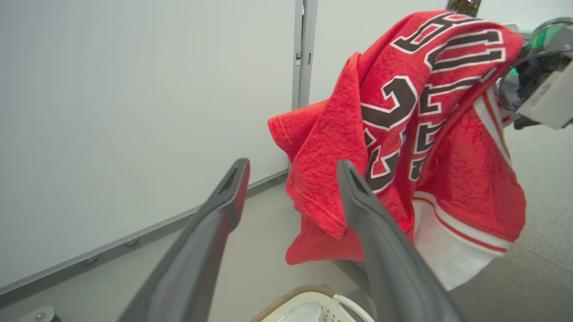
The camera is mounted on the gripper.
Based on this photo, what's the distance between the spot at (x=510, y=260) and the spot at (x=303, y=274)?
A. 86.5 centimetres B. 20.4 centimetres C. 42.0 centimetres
C.

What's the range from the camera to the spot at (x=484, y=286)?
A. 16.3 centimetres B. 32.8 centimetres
B.

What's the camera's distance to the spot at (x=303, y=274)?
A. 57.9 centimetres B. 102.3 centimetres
A.

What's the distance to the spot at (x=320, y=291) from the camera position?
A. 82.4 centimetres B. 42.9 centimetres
B.

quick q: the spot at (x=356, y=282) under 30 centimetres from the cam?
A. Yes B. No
B.

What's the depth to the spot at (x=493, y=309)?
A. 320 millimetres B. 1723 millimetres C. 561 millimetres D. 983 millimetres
A.

